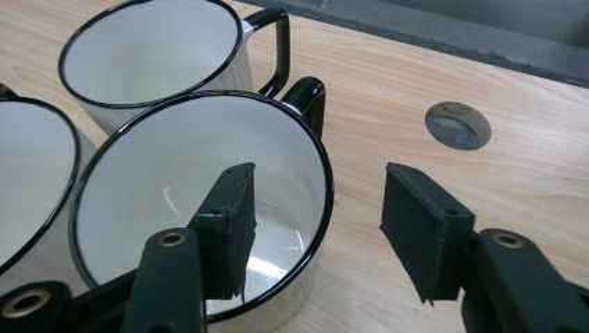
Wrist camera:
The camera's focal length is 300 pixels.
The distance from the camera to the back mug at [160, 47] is 17.5 centimeters.
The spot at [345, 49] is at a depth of 28.9 centimeters.
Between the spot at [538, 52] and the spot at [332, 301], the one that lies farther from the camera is the spot at [538, 52].
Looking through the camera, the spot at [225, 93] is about 12.4 centimeters away.
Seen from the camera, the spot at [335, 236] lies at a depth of 19.0 centimeters.
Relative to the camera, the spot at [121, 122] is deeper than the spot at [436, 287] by 5.7 centimeters.
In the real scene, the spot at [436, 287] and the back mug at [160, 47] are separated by 18.1 centimeters, point to point.
